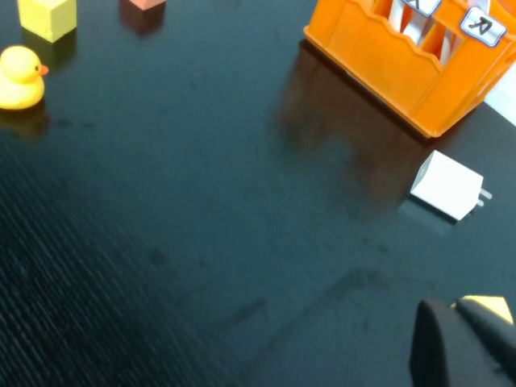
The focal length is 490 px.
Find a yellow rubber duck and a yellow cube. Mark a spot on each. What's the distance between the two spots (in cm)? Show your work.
Yellow rubber duck: pixel (22, 70), depth ~ 37.0 cm
Yellow cube: pixel (49, 19), depth ~ 42.1 cm
Difference across the image ~ 5.7 cm
Depth difference = 42.1 - 37.0 = 5.1 cm
Total distance = sqrt(difference across the image**2 + depth difference**2) = sqrt(5.7**2 + 5.1**2) = 7.6 cm
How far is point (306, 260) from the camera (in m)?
0.38
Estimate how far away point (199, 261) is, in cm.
35.2
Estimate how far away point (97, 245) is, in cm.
33.7
